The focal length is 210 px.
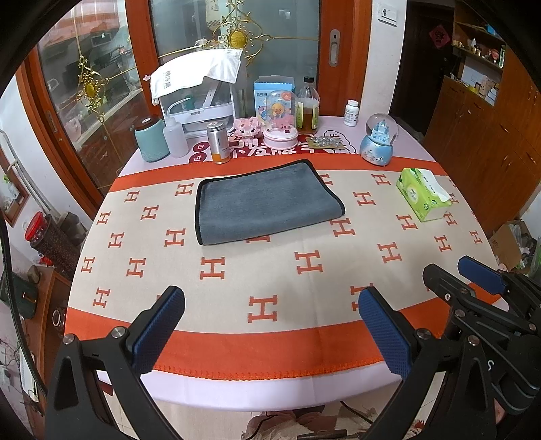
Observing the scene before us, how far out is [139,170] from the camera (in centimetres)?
57.2

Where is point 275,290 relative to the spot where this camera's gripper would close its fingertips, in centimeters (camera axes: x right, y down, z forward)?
(1.0, 6.8, 21.0)

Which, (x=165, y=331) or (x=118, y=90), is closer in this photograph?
(x=165, y=331)

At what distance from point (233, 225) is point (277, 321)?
0.626 feet

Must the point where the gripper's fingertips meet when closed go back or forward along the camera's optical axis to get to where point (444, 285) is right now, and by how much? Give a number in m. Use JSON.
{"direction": "back", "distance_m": 0.030}

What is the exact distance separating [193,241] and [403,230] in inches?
18.08

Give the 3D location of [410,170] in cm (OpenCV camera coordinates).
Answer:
(36.4, -15.2, 43.1)

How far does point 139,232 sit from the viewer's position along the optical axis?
1.381 feet

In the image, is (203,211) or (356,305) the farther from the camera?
(203,211)

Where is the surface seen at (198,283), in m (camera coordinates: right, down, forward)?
(-0.126, 0.096, 0.350)

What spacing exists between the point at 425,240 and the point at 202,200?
1.723 ft

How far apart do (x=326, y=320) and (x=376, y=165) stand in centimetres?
46.3

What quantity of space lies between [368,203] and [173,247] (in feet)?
1.46

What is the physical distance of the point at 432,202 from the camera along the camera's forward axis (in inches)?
14.79

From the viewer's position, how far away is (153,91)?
471 millimetres

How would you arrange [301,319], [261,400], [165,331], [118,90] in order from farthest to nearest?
1. [118,90]
2. [301,319]
3. [261,400]
4. [165,331]

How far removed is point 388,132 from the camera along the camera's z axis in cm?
47.3

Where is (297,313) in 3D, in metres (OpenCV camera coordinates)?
(0.046, 0.136, 0.316)

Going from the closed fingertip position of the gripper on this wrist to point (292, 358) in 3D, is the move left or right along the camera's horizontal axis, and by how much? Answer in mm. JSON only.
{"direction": "right", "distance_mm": 36}

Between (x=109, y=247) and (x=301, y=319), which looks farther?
(x=109, y=247)

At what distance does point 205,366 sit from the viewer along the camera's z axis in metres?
0.26

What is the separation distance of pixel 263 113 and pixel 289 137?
0.522 ft

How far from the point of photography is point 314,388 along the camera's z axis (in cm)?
24.1

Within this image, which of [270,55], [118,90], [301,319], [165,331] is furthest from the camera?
[118,90]

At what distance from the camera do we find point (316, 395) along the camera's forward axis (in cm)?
23.4

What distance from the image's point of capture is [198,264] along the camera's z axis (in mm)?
372

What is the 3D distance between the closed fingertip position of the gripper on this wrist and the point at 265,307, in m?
0.21
